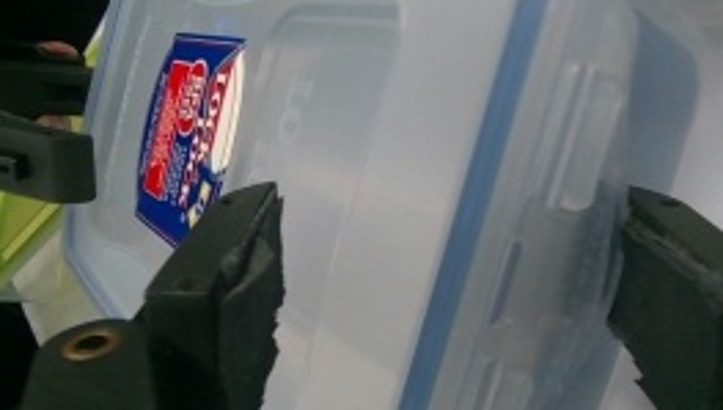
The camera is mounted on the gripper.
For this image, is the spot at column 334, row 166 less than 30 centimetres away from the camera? yes
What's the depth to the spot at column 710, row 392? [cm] 6.9 centimetres
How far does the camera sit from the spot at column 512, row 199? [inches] 2.9 inches
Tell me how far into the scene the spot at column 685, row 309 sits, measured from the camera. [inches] 2.9 inches
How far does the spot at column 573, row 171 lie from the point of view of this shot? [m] 0.074 metres
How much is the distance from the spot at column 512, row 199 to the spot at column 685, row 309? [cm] 2.6 centimetres
